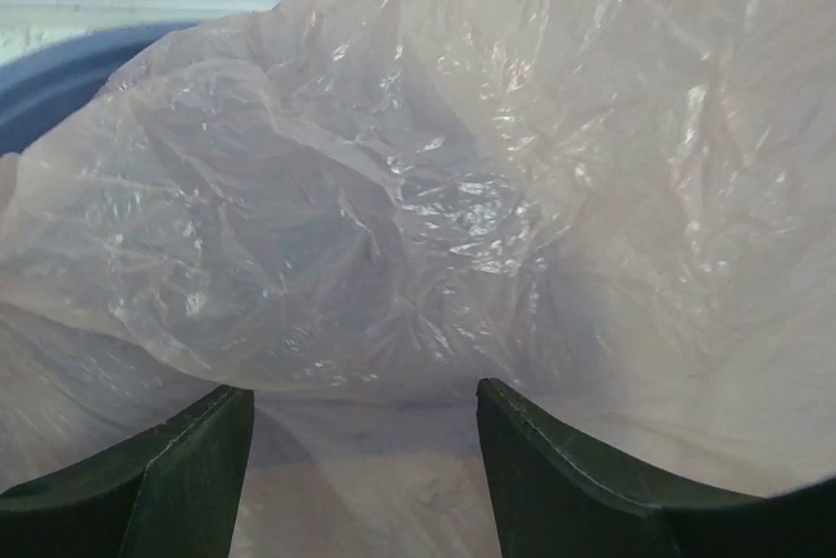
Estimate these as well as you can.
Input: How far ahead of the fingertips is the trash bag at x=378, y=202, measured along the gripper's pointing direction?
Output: Approx. 0.039 meters.
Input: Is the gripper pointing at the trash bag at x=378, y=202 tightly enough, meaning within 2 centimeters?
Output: no
